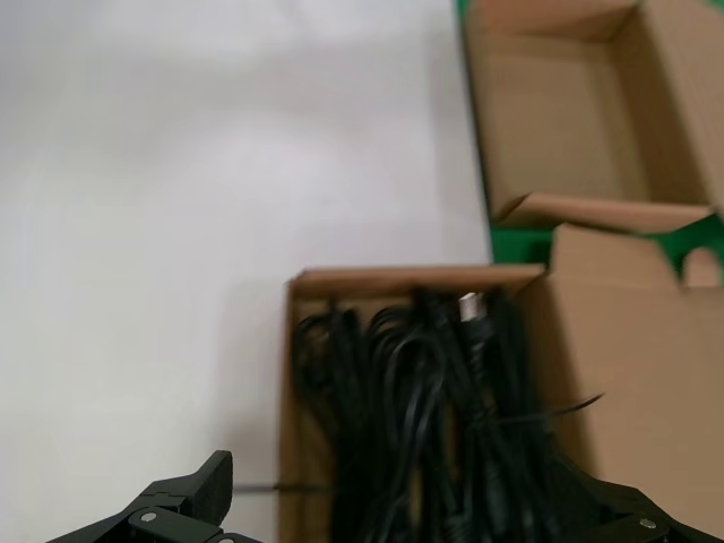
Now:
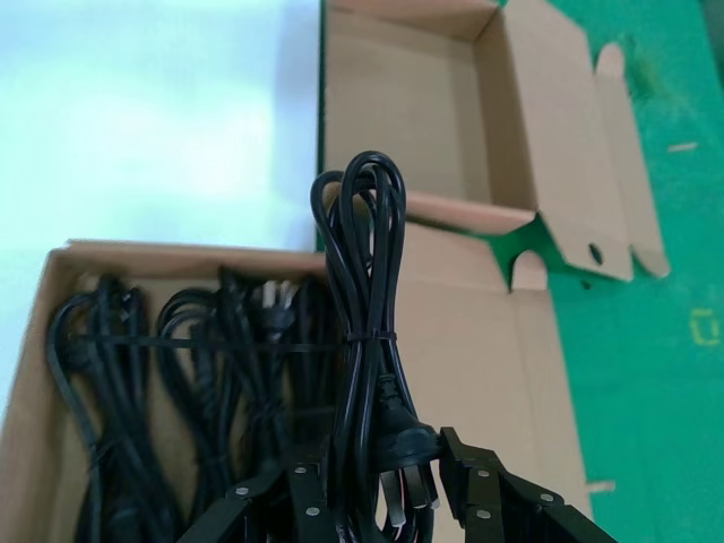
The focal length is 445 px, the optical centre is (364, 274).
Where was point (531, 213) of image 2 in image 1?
[704, 208]
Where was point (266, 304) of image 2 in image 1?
[465, 318]
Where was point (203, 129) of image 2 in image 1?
[374, 158]
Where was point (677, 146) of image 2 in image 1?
out of view
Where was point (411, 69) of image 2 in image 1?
[550, 77]
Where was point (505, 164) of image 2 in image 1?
[662, 161]
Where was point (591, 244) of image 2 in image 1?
out of view
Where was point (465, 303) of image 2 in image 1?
[646, 304]
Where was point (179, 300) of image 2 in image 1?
[385, 318]
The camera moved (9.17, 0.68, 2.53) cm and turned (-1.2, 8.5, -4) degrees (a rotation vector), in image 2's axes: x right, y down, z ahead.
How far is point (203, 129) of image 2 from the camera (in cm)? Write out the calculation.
Match in image 1: (374, 158)
Lens distortion: small
Corrected for the turn = (374, 158) rotated by (1.2, -8.5, 4) degrees = (316, 146)
Disparity in x = 316 - 203 = 113 px
Pixels from centre = 316 - 364 = -48 px
Depth = (focal length · move right - pixels from centre · move ahead) / disparity = (445 · 9.17 - (-48) · 2.53) / 113 = (4080.65 - (-121.44)) / 113 = 4202.09 / 113 = 37.2 cm
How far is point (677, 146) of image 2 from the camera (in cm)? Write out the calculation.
Match in image 1: out of view, so can't triangulate
Estimated depth ≈ 56.7 cm
